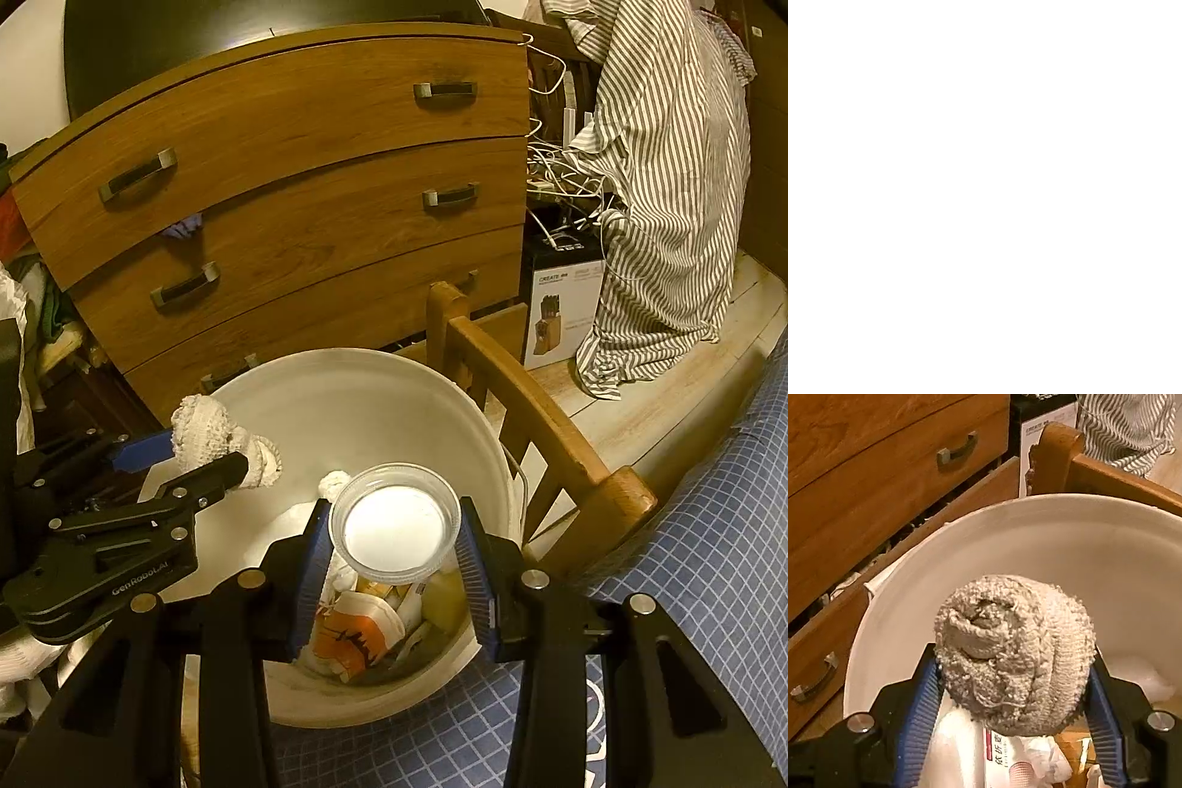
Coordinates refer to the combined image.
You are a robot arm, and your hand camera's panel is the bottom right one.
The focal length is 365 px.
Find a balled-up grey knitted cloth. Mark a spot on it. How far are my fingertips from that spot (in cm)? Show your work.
Where the fingertips would meet: pixel (1011, 663), depth ~ 13.1 cm
Balled-up grey knitted cloth: pixel (1014, 648), depth ~ 8.7 cm
Forward = object depth - fingertip depth = 8.7 - 13.1 = -4.4 cm
Right of the fingertips ~ 0.1 cm
Down from the fingertips ~ -1.6 cm
Straight-line distance = sqrt(forward**2 + right**2 + down**2) = sqrt((-4.4)**2 + 0.1**2 + (-1.6)**2) = 4.7 cm
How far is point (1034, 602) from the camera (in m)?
0.09
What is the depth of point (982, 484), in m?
0.70
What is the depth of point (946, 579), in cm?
19.4
